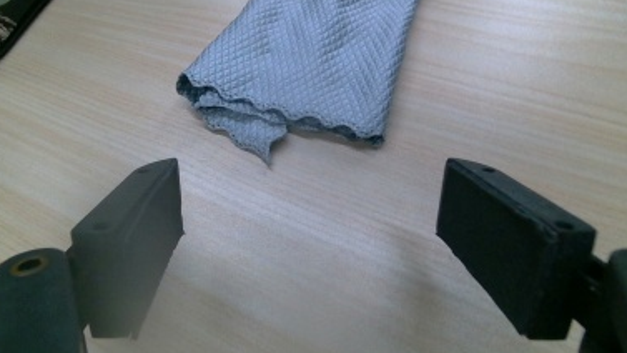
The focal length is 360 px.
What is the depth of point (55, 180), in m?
0.141
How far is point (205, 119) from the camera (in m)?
0.150
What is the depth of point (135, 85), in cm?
16.4
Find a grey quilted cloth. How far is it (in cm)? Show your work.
Location: (296, 69)
Edges: (229, 27), (396, 73)
Span in the image = sqrt((396 - 229)**2 + (73 - 27)**2) = 173 px
Physical span ~ 8.0 cm
Depth = focal length * physical span / span in the image = 360 * 8.0 / 173 = 16.6 cm
